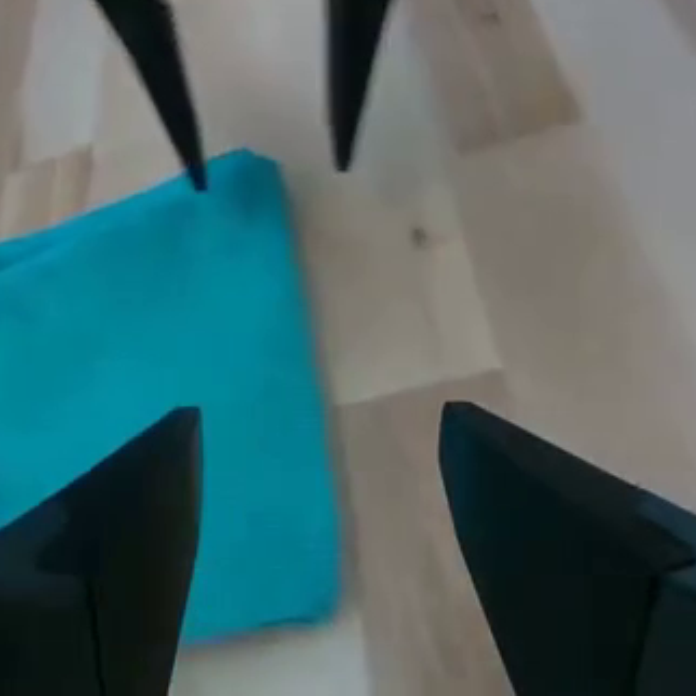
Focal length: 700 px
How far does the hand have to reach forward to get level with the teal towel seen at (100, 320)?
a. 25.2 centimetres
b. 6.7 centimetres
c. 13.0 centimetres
c. 13.0 centimetres
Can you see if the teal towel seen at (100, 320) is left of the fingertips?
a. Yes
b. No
a. Yes
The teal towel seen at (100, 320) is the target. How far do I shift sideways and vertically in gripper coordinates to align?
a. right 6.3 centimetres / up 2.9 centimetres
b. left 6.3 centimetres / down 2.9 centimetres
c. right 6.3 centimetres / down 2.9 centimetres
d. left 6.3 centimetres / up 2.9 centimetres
b. left 6.3 centimetres / down 2.9 centimetres
